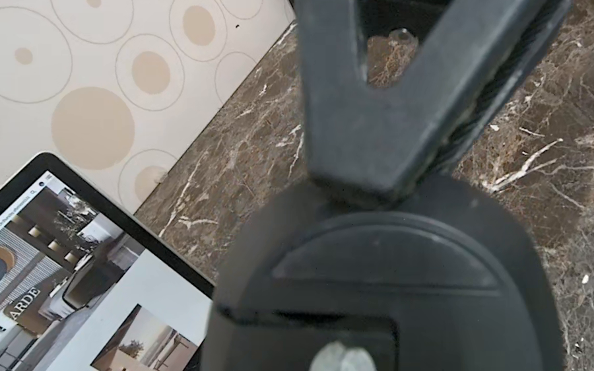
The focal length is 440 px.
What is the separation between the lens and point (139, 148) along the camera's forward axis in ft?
2.271

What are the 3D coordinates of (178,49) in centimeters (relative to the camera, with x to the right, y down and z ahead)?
(-17.5, -19.6, 72.1)

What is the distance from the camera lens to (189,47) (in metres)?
0.733

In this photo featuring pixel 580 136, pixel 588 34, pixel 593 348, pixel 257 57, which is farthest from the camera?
pixel 257 57

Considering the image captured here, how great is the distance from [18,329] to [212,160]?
34.5 cm

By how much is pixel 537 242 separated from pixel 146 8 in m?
0.606

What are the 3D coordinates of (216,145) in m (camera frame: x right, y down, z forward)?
(-0.110, -0.055, 0.672)

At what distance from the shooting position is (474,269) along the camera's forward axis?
5.9cm

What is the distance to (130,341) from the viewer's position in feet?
1.243

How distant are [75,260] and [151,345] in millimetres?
87

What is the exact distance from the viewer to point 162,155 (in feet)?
2.342

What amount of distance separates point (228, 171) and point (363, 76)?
1.825ft

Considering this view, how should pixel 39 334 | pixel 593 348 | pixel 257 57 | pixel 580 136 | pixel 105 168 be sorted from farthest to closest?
pixel 257 57 > pixel 105 168 > pixel 580 136 > pixel 39 334 > pixel 593 348

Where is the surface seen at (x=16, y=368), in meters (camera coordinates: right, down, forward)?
(-0.185, 0.116, 0.340)

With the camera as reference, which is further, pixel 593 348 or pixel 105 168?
pixel 105 168

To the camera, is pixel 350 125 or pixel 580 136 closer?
pixel 350 125

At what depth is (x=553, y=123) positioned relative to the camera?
15.54 inches

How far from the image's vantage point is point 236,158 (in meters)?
0.627

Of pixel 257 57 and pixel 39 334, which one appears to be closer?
pixel 39 334

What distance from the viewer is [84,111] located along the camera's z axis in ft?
2.100

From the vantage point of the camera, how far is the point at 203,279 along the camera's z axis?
41.2 centimetres

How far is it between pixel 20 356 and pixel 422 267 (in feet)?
1.178

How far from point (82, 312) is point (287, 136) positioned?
1.034 ft
